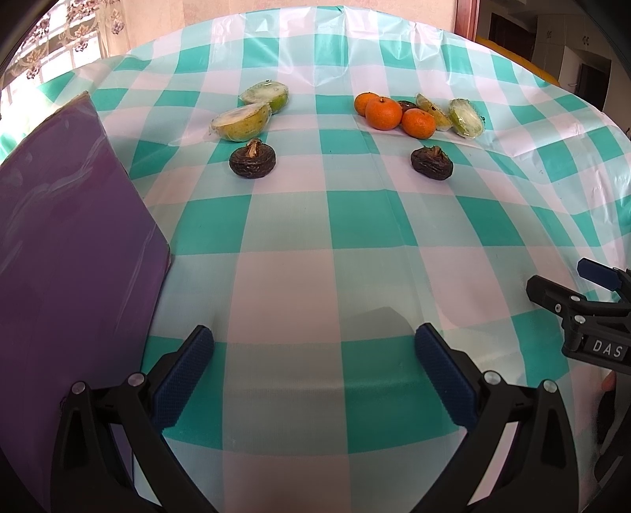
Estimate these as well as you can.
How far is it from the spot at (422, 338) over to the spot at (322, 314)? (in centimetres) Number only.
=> 5.2
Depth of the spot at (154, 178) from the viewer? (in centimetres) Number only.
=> 20.4
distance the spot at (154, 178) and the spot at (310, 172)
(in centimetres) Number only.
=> 16.5
